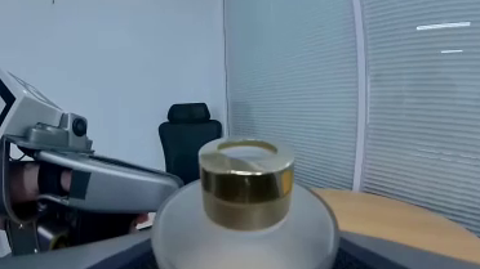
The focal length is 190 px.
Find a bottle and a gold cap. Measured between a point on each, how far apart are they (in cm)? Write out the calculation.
Bottle: pixel (244, 242), depth ≈ 5.8 cm
Gold cap: pixel (247, 175), depth ≈ 5.5 cm
Difference across the image ≈ 2.3 cm
Depth difference = 5.8 − 5.5 = 0.3 cm
Straight-line distance = √(difference across the image² + depth difference²) = √(2.3² + 0.3²) = 2.3 cm
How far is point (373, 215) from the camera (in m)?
0.59
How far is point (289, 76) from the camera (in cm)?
108.7
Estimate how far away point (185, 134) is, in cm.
157.2
